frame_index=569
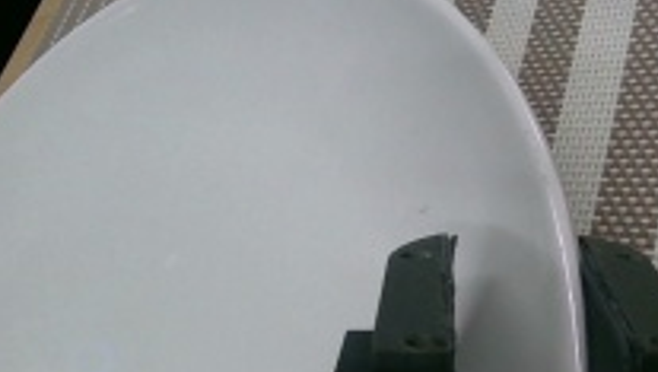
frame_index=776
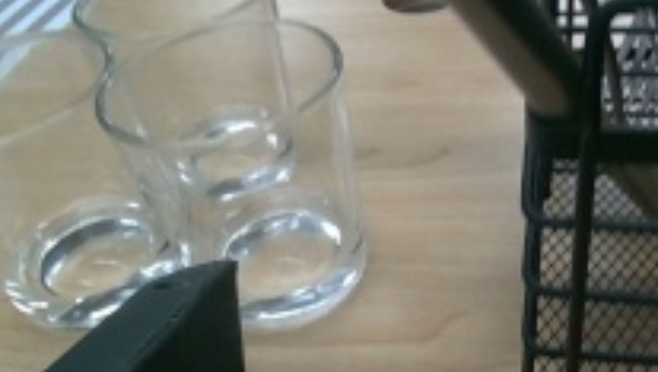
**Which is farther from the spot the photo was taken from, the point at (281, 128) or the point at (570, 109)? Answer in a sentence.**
The point at (281, 128) is more distant.

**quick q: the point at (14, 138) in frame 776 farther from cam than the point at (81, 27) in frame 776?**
nope

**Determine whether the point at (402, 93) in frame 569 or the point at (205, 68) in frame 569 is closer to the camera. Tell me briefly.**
Looks like the point at (402, 93) in frame 569.

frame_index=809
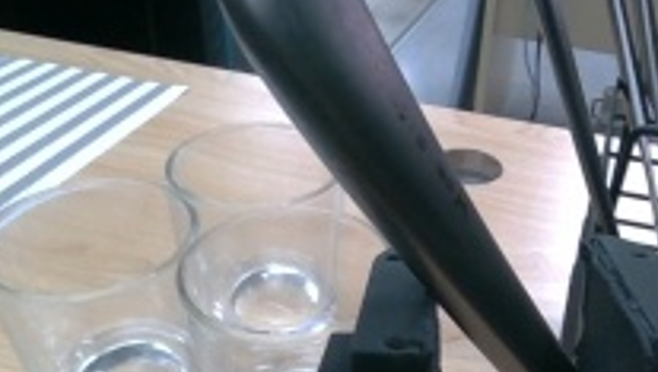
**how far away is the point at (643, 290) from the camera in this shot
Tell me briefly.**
Looks like 7.9 cm.

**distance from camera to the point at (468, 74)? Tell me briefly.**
Estimated at 174.9 cm.

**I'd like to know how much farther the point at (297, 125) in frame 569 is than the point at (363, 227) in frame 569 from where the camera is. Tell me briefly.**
2.9 cm, approximately.

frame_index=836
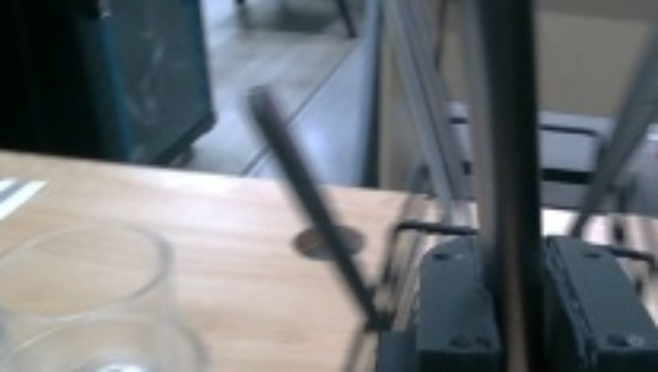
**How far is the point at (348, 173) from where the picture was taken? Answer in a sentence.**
The depth is 210.6 cm.

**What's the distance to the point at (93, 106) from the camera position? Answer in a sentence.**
It's about 164.2 cm away.

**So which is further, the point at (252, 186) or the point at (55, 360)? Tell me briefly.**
Looks like the point at (252, 186).

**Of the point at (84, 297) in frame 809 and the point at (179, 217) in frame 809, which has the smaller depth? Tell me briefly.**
The point at (84, 297) in frame 809, I think.

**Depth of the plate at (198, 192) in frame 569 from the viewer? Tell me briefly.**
Estimated at 17.7 cm.

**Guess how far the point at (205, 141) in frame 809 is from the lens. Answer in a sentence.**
It's about 32.3 cm away.

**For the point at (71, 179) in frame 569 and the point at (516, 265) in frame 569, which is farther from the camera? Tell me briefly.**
The point at (71, 179) in frame 569, I'd say.

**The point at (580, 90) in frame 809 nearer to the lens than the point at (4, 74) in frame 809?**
yep

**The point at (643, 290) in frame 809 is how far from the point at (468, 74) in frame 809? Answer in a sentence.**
My estimate is 172.5 cm.

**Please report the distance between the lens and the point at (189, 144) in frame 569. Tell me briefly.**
Approximately 18.3 cm.

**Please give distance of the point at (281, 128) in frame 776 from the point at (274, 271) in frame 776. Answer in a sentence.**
My estimate is 5.5 cm.

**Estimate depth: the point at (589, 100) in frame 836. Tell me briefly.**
Roughly 158.4 cm from the viewpoint.

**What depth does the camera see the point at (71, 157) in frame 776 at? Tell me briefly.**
Approximately 22.7 cm.

